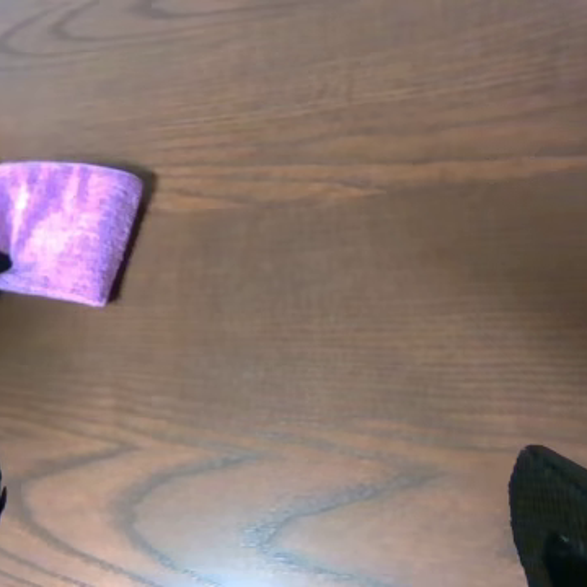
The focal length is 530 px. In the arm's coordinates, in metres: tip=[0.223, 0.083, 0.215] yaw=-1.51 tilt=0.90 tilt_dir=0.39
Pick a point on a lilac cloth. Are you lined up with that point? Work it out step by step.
Lilac cloth: at (51, 211)
Where the gripper would land, going straight down: (404, 508)
Gap right in the image ~ -0.242 m
Gap up in the image ~ 0.213 m
Image right, in the arm's axes = (cos(yaw), sin(yaw)) = (cos(-1.51), sin(-1.51)) = (0.061, -0.998)
Image up, in the arm's axes = (-sin(yaw), cos(yaw)) = (0.998, 0.061)
Move = gap right * image right + gap up * image up = -0.242 * (0.061, -0.998) + 0.213 * (0.998, 0.061) = (0.198, 0.255) m
Target = tip + move = (0.223, 0.083) + (0.198, 0.255) = (0.421, 0.338) m
Length of the move = sqrt(0.198**2 + 0.255**2) = 0.323 m
Lined up (within 0.02 m)? 0.323 >= 0.02, so no
